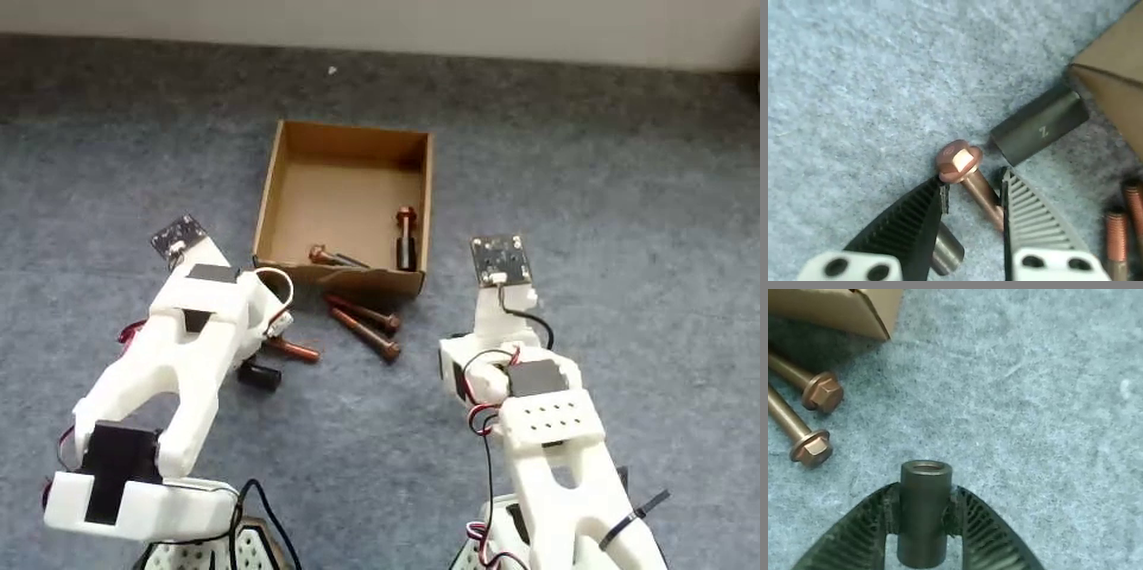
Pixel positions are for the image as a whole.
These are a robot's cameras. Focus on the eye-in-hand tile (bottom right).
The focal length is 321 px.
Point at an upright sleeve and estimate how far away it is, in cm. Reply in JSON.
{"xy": [924, 517], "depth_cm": 11.0}
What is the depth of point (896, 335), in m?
0.160
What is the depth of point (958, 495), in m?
0.116
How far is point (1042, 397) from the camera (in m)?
0.156
